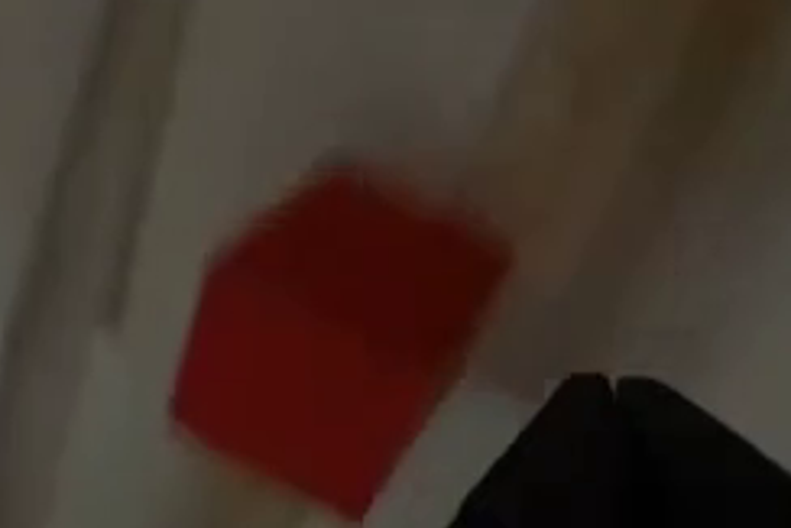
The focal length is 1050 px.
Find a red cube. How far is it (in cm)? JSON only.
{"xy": [332, 332], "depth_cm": 12.4}
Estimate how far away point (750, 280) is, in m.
0.14
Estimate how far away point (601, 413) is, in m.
0.09
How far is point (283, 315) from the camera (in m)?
0.12
